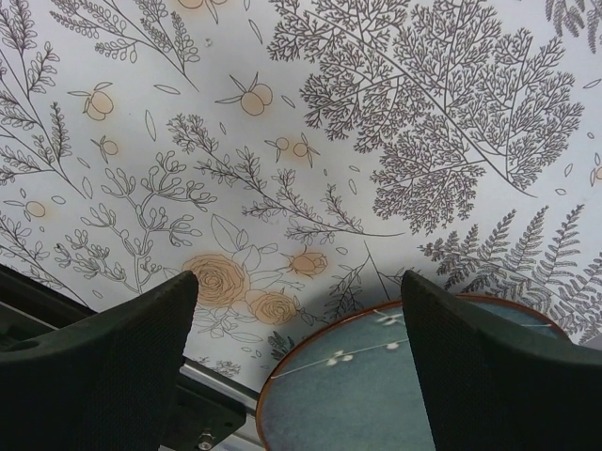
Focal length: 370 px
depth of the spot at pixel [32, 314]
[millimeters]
217 mm from the camera.
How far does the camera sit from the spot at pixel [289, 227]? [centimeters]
Maybe 19.8 cm.
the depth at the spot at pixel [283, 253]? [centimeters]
20.6 cm, roughly.
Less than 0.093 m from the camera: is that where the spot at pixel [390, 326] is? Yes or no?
No
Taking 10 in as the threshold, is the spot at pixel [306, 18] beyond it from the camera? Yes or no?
No
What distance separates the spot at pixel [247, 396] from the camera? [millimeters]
That's 271 mm.
